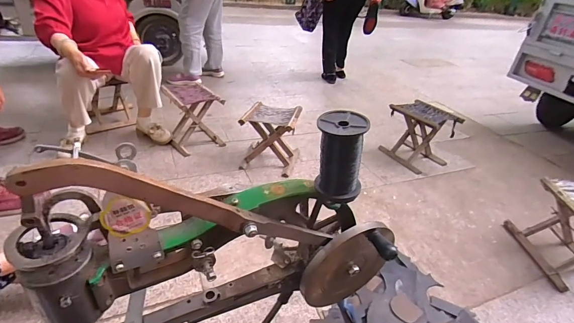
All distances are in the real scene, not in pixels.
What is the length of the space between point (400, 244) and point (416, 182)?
454 millimetres

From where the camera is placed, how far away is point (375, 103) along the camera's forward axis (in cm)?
236.6

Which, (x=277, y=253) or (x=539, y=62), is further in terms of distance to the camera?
(x=539, y=62)

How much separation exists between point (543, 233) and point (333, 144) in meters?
1.34

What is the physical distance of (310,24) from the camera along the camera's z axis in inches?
94.96

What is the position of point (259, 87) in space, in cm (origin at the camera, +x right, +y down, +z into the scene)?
(-20.2, -54.7, 245.3)

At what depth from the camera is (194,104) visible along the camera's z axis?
65.89 inches

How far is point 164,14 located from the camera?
2.49m

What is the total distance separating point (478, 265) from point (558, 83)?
1.19 metres

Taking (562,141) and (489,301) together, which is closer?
(489,301)

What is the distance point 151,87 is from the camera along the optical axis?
1.55m

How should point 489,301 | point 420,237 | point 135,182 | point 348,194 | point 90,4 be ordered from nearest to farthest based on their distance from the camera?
point 135,182 < point 348,194 < point 489,301 < point 420,237 < point 90,4

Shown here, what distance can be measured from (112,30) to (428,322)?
173.8cm

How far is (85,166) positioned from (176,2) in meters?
2.66

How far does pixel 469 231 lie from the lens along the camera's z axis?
1.26 metres

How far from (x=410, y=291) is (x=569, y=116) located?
1534mm

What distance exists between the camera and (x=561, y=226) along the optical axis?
1199mm

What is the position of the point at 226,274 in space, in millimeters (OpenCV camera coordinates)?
(-185, 347, 1021)

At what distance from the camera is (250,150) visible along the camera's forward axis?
1.68 meters

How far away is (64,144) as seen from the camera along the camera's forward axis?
5.021 ft

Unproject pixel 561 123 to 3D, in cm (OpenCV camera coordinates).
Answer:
(156.7, -21.9, 189.6)

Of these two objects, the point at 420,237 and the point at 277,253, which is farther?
the point at 420,237

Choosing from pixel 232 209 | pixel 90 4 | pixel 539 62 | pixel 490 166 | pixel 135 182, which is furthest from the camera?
pixel 539 62
